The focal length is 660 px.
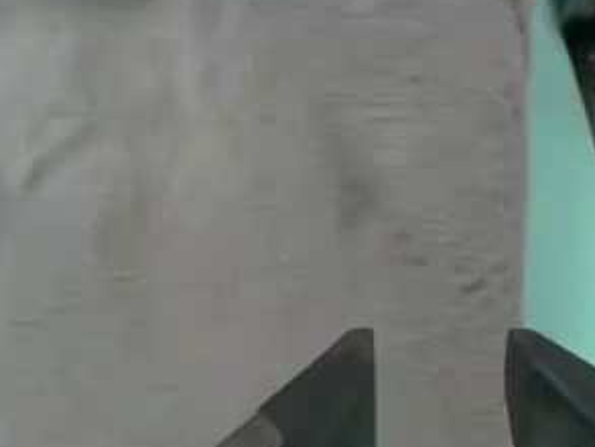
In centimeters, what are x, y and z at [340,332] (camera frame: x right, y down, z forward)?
(1.6, 3.8, 23.1)

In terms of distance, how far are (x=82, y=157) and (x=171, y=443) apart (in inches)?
5.08

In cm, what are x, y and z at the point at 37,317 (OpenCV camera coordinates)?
(-9.3, 3.4, 25.0)

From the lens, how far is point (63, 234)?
26.7cm

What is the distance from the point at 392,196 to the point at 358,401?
18.3 cm

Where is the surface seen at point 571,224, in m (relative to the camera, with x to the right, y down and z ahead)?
(0.107, 0.000, 0.245)

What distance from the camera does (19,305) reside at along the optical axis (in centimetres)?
25.3

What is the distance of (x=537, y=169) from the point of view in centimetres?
25.8

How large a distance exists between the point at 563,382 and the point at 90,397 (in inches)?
7.42

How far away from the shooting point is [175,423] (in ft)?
0.732

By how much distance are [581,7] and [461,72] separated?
0.188 ft

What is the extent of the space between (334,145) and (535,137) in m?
0.084

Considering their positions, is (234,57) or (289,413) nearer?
(289,413)

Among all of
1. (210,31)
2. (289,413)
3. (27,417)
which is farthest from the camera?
(210,31)

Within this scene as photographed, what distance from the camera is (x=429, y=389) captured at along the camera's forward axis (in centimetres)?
21.7

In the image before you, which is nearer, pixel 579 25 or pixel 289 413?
pixel 289 413

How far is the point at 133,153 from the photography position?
0.935ft

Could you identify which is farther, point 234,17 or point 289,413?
point 234,17

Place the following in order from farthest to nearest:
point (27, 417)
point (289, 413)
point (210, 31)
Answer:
point (210, 31) > point (27, 417) > point (289, 413)

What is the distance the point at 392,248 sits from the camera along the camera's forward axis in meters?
0.246

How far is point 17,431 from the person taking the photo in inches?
8.98

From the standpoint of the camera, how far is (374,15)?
31.2cm

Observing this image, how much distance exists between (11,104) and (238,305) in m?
0.148
